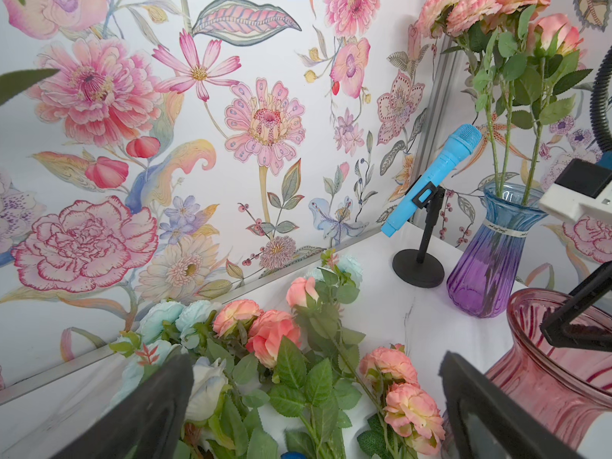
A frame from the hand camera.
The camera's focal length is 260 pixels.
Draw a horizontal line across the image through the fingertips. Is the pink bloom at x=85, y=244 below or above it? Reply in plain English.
The pink bloom at x=85, y=244 appears above the fingertips in the image.
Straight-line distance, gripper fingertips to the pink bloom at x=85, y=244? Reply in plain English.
Distance is 404mm.
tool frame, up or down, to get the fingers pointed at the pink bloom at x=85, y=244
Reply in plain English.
Move down.
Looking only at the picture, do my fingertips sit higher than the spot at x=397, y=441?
Yes.
